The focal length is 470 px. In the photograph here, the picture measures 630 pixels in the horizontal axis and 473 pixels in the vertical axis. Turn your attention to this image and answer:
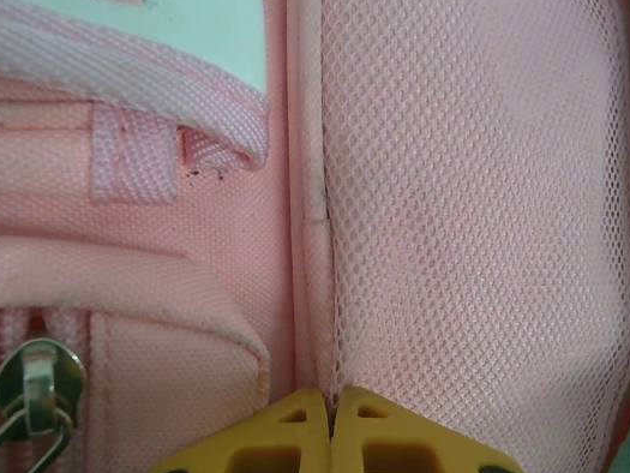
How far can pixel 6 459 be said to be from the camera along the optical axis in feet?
0.208

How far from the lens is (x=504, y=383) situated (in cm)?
10.1

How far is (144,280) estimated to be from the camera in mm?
72

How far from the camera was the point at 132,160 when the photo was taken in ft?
0.234

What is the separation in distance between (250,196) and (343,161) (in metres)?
0.019

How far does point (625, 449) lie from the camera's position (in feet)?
0.418

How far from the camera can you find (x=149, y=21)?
0.070 m

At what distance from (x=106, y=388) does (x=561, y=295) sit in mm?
100

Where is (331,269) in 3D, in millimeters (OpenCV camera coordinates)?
(3, 6, 89)

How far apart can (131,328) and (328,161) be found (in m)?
0.045

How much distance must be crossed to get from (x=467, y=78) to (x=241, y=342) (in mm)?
71

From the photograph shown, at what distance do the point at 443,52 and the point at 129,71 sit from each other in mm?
61

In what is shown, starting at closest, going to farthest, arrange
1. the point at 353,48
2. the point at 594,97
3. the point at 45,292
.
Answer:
the point at 45,292, the point at 353,48, the point at 594,97

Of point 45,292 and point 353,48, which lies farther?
point 353,48

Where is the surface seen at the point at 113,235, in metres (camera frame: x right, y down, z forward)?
(-0.032, 0.000, 0.076)

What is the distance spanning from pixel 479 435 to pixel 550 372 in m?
0.025

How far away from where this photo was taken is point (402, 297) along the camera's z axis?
0.093 metres

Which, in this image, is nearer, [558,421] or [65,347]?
[65,347]

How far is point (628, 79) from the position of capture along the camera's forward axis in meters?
0.129

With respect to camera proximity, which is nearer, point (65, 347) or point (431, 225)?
point (65, 347)

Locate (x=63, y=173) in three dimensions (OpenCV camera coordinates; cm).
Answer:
(-3.6, -0.9, 6.8)

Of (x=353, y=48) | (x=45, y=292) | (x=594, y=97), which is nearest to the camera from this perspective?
(x=45, y=292)

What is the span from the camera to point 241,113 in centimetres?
7.7
